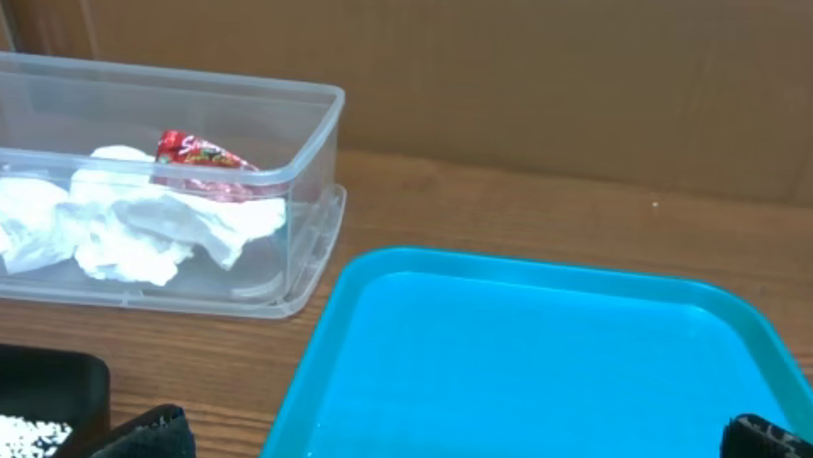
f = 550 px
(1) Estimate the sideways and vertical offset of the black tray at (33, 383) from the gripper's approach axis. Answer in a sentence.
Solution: It's 21.3 centimetres left and 11.2 centimetres down.
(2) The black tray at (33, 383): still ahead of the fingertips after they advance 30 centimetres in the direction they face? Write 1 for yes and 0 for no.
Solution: 0
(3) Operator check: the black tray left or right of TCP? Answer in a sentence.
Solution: The answer is left.
